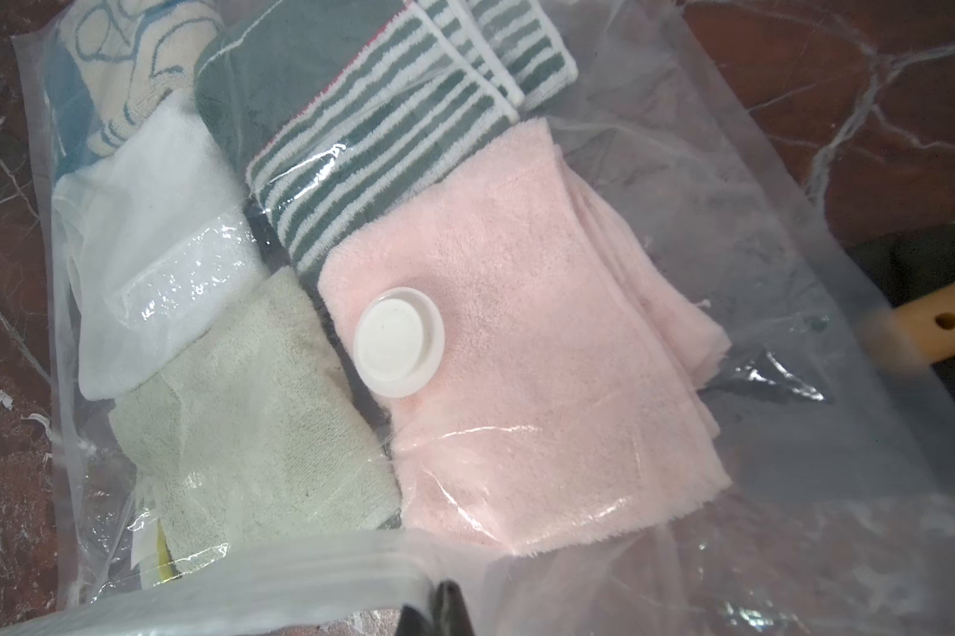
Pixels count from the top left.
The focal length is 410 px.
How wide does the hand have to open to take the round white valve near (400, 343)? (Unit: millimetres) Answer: 38 millimetres
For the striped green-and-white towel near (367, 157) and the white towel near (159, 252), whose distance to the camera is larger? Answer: The white towel
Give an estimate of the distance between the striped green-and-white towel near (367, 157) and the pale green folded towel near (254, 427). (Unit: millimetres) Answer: 156 millimetres
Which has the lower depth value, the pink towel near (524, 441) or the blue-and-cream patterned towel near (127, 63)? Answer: The pink towel
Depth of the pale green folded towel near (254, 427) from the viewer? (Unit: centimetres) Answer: 24.0 centimetres
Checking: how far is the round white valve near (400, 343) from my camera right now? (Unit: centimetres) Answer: 16.9 centimetres
